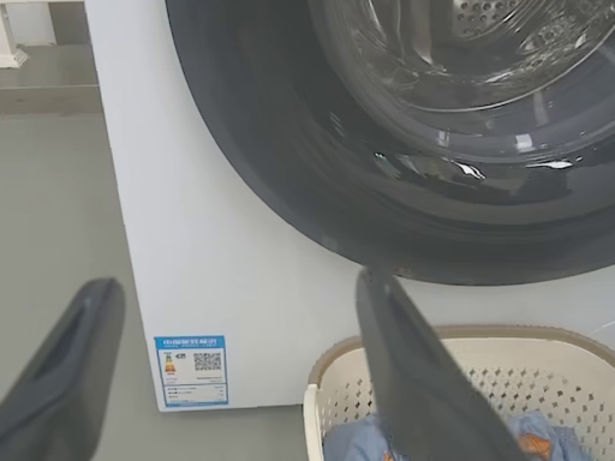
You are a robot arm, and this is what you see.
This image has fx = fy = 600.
Prompt: Should the blue label sticker be slid right or left to be centred horizontally, assuming the camera doesn't move?
Response: Right

Prompt: The blue label sticker is the destination. Which way should the basket @ [537, 367] be pushed: left or right?
Response: Left

Prompt: Is the blue label sticker less wide than 80 mm?
Response: Yep

